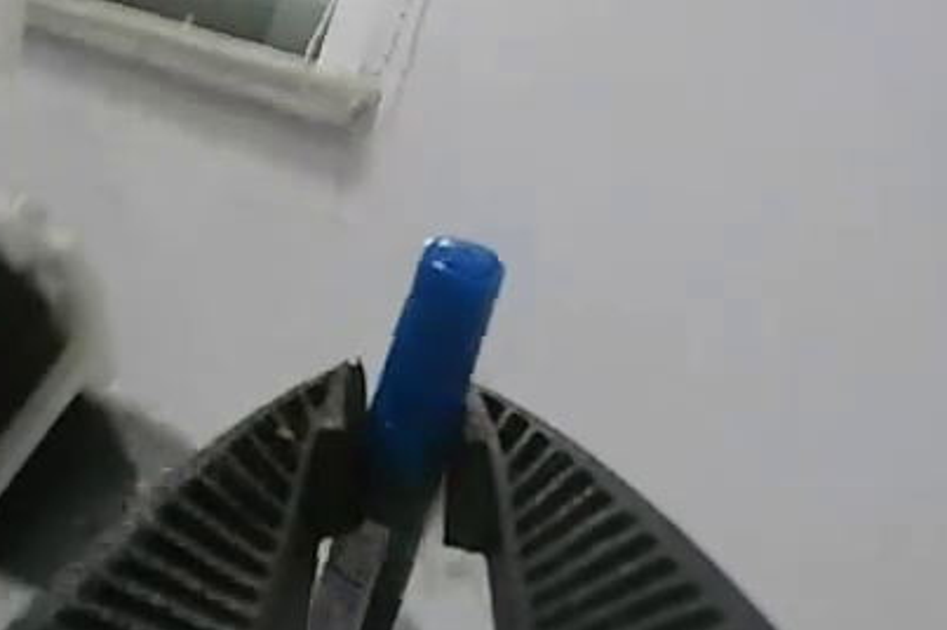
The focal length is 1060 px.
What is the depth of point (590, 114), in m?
0.513
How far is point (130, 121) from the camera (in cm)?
71.6
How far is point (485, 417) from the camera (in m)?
0.117
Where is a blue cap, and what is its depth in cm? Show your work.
Location: (417, 419)
Endpoints: (399, 478), (466, 243)
Size in pixels = √((466 − 399)² + (478 − 243)²) = 244 px
Actual size ≈ 2.8 cm
Distance = focal length × actual size ÷ size in pixels = 1060 × 2.8 ÷ 244 = 12.2 cm
